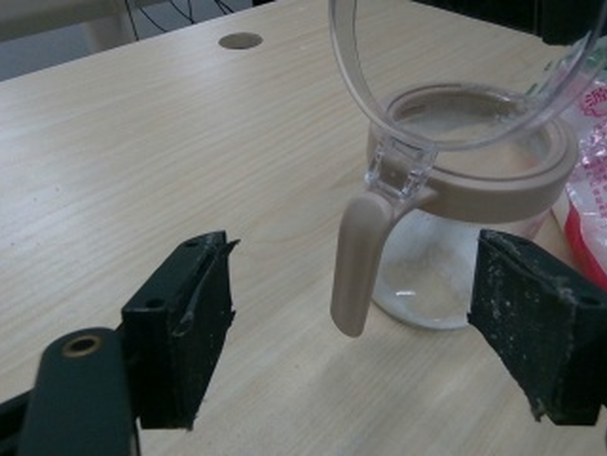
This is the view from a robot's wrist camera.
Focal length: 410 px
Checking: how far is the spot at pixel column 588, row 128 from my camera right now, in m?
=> I'd say 0.218 m.
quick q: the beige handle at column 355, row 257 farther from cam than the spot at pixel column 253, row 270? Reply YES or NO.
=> NO
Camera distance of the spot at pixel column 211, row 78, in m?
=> Looks like 0.398 m.
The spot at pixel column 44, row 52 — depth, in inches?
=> 60.4 in.
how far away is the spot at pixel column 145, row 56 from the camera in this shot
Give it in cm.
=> The camera is 43.9 cm from the spot at pixel column 145, row 56.
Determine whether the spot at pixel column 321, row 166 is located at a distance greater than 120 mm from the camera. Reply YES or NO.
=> YES
